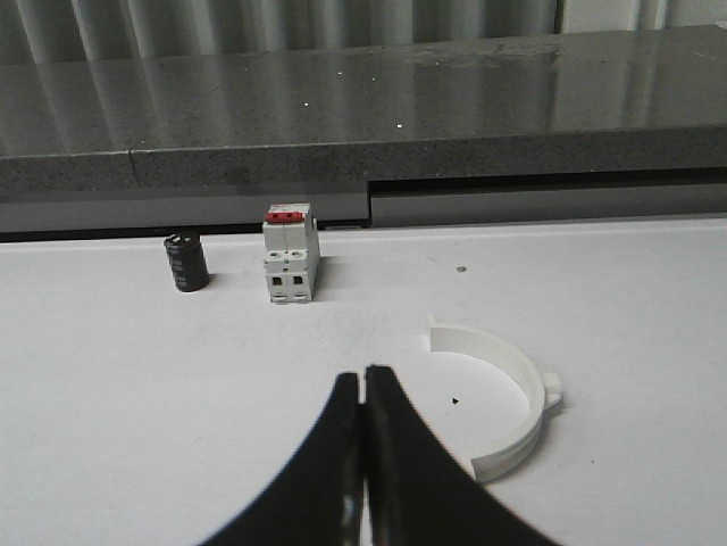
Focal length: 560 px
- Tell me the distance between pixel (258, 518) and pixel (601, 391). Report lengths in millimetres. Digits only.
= 342
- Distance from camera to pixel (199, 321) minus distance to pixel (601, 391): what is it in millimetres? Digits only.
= 98
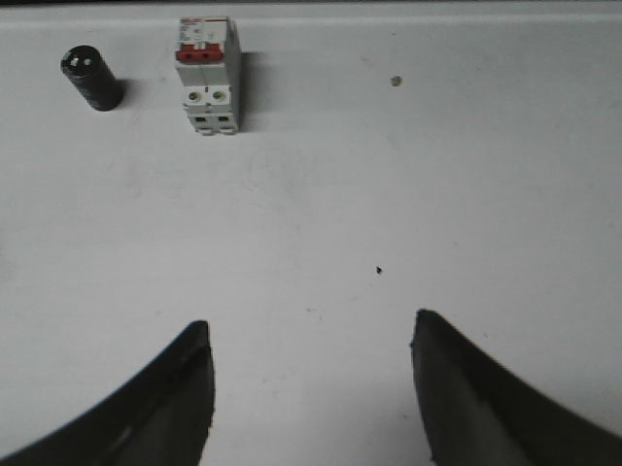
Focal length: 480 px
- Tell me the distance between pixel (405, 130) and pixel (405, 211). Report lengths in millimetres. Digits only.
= 71
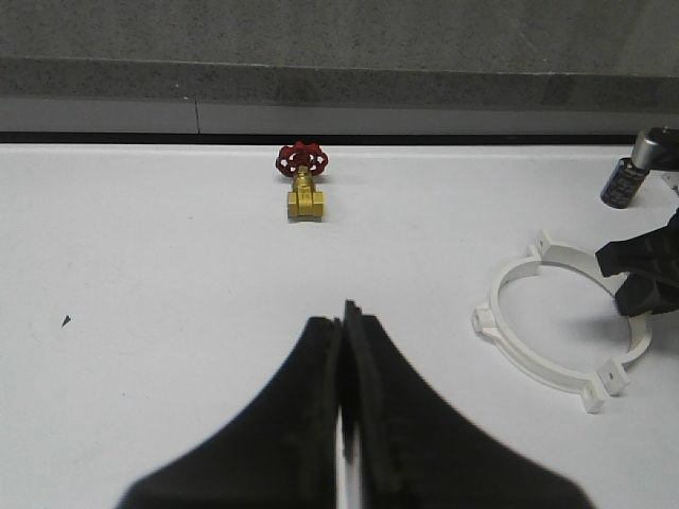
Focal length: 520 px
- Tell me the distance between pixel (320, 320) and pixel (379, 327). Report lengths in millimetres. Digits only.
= 14
